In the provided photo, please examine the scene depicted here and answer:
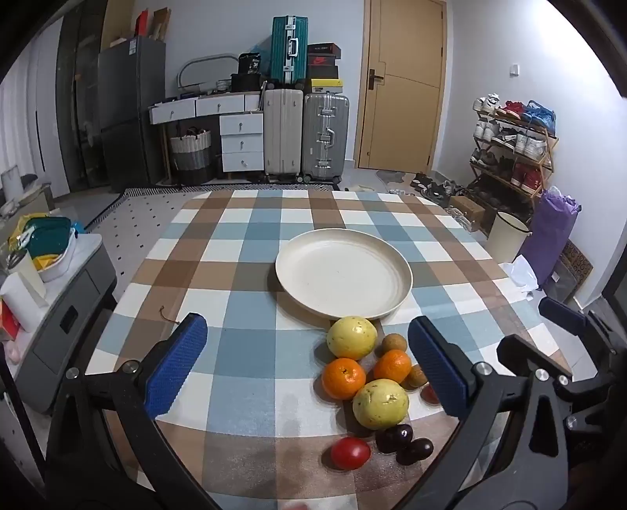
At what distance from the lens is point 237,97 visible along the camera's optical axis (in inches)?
59.79

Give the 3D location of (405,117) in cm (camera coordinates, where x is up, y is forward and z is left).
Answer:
(130.1, 206.9, -100.5)

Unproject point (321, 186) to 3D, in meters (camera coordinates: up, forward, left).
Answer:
(0.459, 1.857, -0.117)

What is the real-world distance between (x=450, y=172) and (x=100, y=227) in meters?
3.158

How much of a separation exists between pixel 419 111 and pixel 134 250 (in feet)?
8.865

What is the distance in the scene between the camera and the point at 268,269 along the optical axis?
1.186 feet

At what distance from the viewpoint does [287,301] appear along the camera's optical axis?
0.310m

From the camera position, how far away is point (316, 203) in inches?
22.20

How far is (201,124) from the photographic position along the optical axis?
181.2 cm

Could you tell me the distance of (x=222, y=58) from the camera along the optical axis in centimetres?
158.1

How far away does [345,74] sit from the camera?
1814 mm

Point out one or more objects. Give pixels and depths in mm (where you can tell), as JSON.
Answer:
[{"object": "door", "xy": [406, 86], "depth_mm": 1867}, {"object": "shoe rack", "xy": [513, 148]}, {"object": "bin", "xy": [507, 235], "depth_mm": 975}, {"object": "checked tablecloth", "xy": [243, 275], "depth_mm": 347}, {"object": "cream plate", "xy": [344, 277], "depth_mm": 349}]

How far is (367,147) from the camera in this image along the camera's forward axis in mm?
2263

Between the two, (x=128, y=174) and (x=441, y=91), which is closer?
(x=128, y=174)

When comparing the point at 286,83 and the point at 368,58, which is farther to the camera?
the point at 368,58

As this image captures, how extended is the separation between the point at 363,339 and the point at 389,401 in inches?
2.79

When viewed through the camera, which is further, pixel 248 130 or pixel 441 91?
pixel 441 91

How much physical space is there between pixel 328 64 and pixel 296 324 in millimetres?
1980
